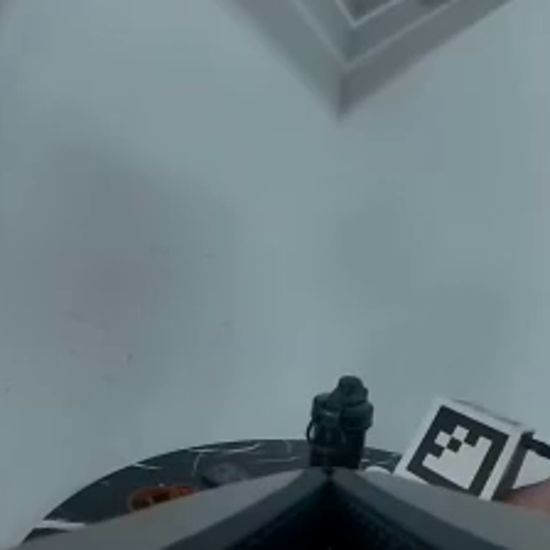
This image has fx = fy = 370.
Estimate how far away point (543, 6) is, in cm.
86.4
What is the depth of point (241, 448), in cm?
68.8
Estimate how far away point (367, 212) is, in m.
1.084
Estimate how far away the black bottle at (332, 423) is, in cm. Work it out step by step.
Real size ≈ 8.7 cm
Opposite edges: (308, 423), (371, 423)
Size in pixels = 371 - 308 = 63 px
Depth = focal length · real size / size in pixels = 370 · 8.7 / 63 = 51.1 cm
